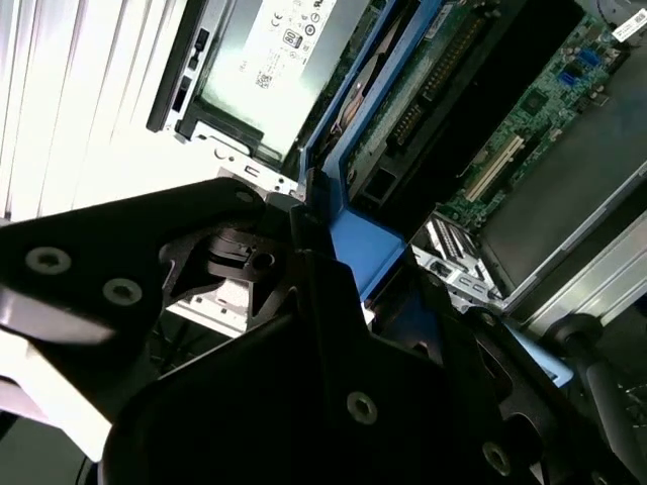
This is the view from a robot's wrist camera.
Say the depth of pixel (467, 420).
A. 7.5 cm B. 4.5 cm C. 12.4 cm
A.

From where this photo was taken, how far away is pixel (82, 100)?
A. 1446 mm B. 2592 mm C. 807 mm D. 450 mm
D.

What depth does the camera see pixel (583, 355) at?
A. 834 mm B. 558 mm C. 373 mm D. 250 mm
B.

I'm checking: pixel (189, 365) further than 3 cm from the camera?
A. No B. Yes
B.

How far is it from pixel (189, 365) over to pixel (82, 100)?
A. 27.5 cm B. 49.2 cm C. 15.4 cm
B.

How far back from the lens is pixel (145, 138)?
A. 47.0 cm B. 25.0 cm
A.

